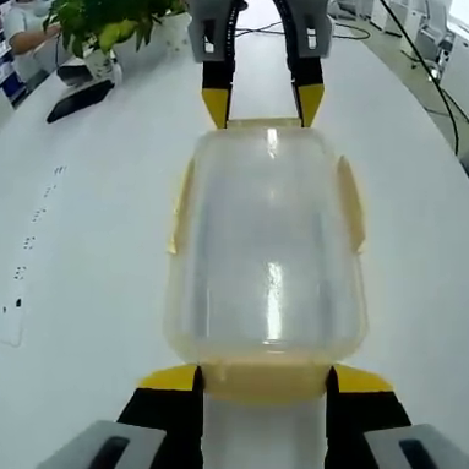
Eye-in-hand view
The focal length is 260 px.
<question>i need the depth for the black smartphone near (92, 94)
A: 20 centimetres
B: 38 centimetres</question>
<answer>B: 38 centimetres</answer>
